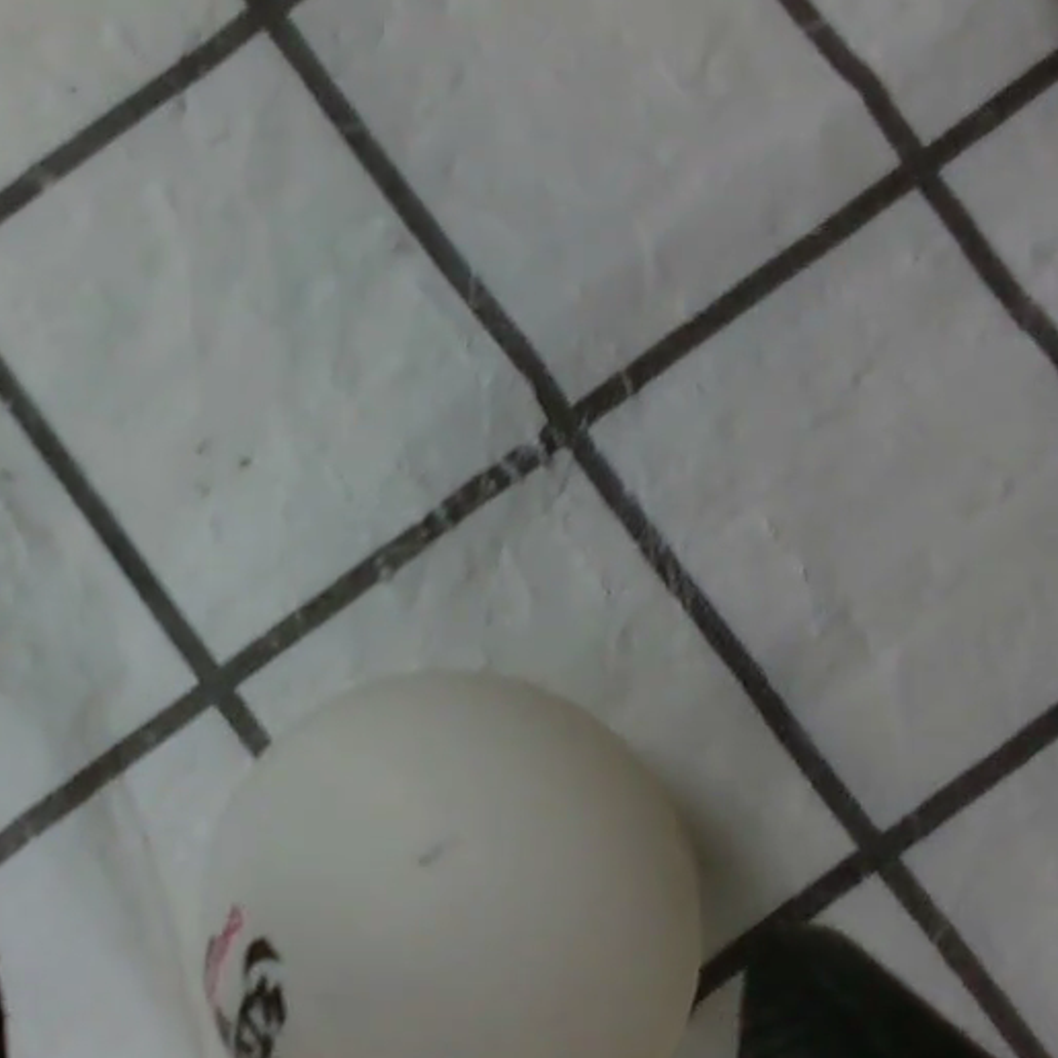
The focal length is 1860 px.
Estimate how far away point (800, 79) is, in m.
0.170
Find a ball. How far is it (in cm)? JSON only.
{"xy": [448, 960], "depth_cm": 13.3}
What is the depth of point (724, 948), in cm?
16.8
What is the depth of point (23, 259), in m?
0.169
